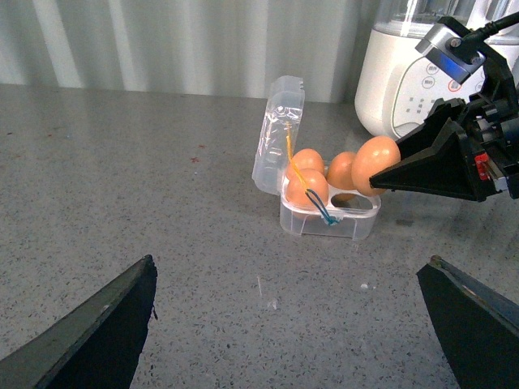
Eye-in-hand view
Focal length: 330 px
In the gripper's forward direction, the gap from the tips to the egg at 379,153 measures 190 millimeters.
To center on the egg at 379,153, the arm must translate right.
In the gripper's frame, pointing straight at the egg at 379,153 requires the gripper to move down.
